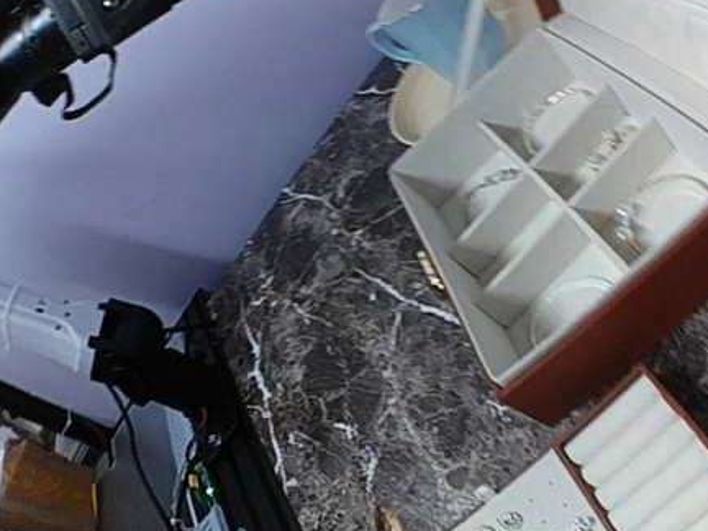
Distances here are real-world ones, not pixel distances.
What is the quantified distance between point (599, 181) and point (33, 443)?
812 mm

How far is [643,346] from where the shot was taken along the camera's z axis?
10.50 inches

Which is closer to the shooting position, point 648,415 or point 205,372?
point 648,415

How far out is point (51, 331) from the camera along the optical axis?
0.499 metres

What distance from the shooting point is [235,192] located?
761 millimetres

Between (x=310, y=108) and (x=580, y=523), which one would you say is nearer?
(x=580, y=523)

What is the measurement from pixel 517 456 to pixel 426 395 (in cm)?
9.0

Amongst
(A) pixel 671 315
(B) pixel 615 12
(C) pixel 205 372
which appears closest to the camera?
(A) pixel 671 315

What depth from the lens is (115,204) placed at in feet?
2.290

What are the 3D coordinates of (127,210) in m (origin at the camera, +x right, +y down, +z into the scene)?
(-0.303, -0.073, 0.708)

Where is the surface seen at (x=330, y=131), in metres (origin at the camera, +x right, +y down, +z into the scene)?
(-0.032, -0.174, 0.720)

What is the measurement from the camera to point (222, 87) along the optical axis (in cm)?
70.1

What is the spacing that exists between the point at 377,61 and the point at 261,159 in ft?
0.721

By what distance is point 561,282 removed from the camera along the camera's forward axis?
1.086ft

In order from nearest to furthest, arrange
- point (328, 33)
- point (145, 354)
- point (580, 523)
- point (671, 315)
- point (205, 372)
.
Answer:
point (580, 523)
point (671, 315)
point (145, 354)
point (205, 372)
point (328, 33)

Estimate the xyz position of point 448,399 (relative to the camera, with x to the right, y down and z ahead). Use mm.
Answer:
(62, 89, 364)

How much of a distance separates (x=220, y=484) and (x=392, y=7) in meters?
0.485

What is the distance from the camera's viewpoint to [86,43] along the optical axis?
0.853 feet

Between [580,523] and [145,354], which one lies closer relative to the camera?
[580,523]

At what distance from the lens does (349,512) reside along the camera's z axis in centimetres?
37.9

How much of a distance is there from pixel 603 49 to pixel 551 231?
129 mm

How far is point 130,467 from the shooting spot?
0.700 meters

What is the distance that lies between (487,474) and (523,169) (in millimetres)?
196
